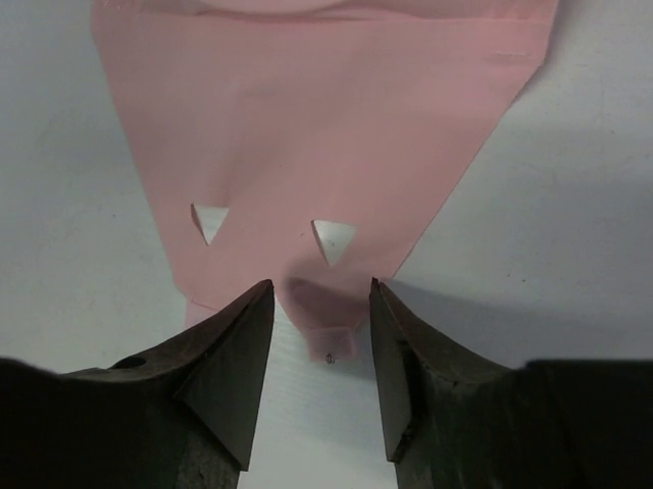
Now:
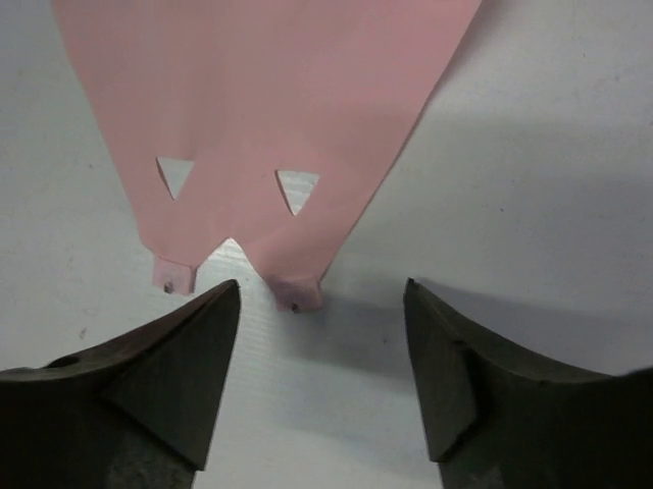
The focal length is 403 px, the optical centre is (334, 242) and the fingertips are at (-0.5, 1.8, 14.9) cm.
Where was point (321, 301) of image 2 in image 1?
[356, 352]
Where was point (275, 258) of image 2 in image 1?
[310, 307]
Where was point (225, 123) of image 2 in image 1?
[262, 173]
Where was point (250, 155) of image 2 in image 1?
[286, 205]
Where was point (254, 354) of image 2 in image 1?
[292, 398]
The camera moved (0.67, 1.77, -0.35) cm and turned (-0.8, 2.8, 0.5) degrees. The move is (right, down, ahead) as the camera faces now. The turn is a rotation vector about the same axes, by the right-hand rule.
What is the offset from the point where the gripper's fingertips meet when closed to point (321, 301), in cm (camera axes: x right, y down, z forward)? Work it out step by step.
Match in image 1: (356, 352)
Lens distortion: small
Without the rotation = (356, 352) rotated by (0.8, -2.8, -0.5) degrees = (337, 346)
Shift in y = 346 - 301 = 45 px
Pixels from centre = 346 - 242 = 104 px
Depth = (focal length × move down - pixels from centre × move ahead) / shift = (403 × 1.77 - 104 × (-0.35)) / 45 = (713.31 - (-36.4)) / 45 = 749.71 / 45 = 16.7 cm
Right of the camera = (x - centre x) × depth / focal length = (321 - 334) × 16.7 / 403 = -0.5 cm
Down from the camera = (y - centre y) × depth / focal length = (301 - 242) × 16.7 / 403 = 2.4 cm
From the fingertips = (right, down, depth) - fingertips = (-0.5, 2.4, 16.7) - (-0.5, 1.8, 14.9) = (0.0, 0.6, 1.8) cm
Would the fingertips close on that exact spot? maybe
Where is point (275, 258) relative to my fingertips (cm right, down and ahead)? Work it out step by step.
Match in image 1: (310, 307)
Lens distortion: small
Without the rotation = (310, 307) rotated by (0.8, -2.8, -0.5) degrees = (291, 302)
Shift in y = 302 - 258 = 44 px
Pixels from centre = 302 - 242 = 60 px
Depth = (focal length × move down - pixels from centre × move ahead) / shift = (403 × 1.77 - 60 × (-0.35)) / 44 = (713.31 - (-21)) / 44 = 734.31 / 44 = 16.7 cm
Right of the camera = (x - centre x) × depth / focal length = (275 - 334) × 16.7 / 403 = -2.4 cm
Down from the camera = (y - centre y) × depth / focal length = (258 - 242) × 16.7 / 403 = 0.7 cm
From the fingertips = (right, down, depth) - fingertips = (-2.4, 0.7, 16.7) - (-0.5, 1.8, 14.9) = (-1.9, -1.1, 1.8) cm
Would the fingertips close on that exact spot? no
